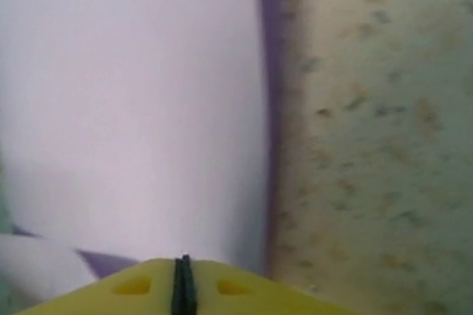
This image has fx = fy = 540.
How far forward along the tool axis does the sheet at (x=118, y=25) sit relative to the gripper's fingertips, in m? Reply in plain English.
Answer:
Along where the gripper points, the separation between its tips and the sheet at (x=118, y=25) is 0.046 m.
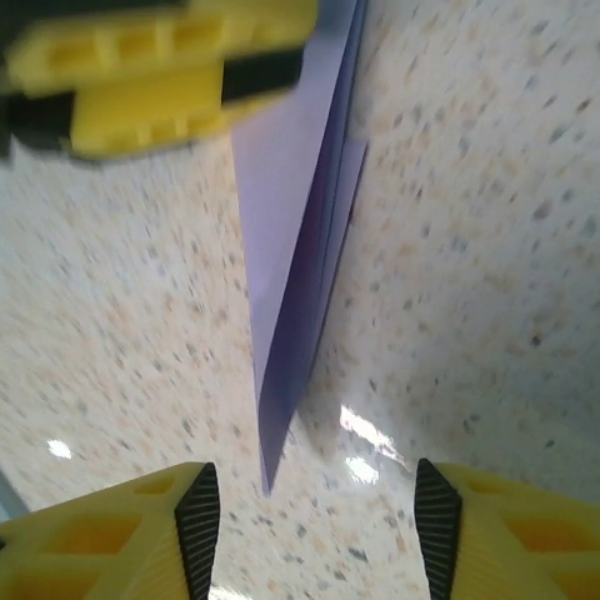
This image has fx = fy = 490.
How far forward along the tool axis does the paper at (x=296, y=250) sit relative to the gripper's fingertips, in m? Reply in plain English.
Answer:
Along where the gripper points, the separation between its tips and the paper at (x=296, y=250) is 0.062 m.
